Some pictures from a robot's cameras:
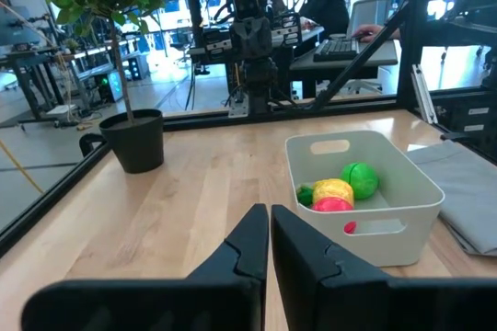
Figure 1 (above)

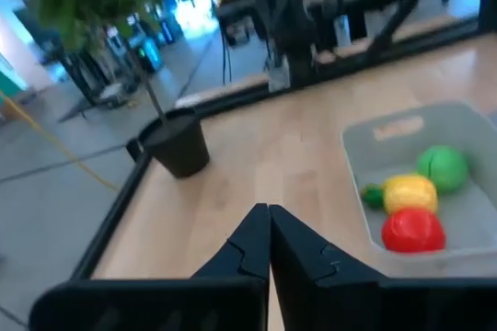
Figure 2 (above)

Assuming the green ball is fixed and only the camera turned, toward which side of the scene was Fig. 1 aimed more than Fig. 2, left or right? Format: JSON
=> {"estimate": "right"}
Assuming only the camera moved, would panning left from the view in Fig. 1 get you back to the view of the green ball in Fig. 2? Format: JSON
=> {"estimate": "yes"}
